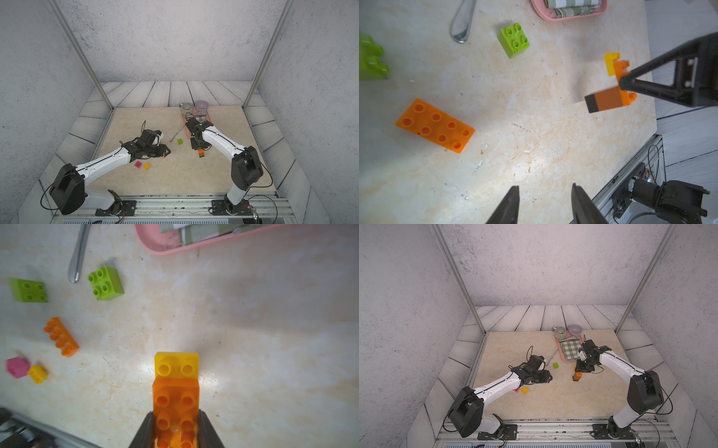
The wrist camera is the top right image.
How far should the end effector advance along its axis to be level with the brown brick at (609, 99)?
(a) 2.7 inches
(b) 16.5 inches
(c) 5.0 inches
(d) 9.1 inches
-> (c)
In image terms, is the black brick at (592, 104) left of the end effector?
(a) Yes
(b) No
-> (b)
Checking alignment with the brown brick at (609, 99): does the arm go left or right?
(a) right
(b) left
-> (a)
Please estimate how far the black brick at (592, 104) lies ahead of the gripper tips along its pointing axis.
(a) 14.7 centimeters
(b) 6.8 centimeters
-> (a)
